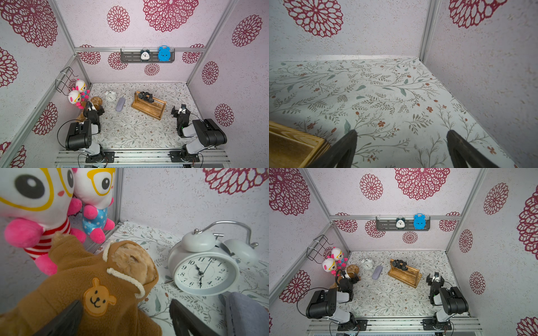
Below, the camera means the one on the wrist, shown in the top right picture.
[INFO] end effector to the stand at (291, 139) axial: 3.9 centimeters.
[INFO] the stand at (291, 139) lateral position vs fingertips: Left 19.2 centimeters.
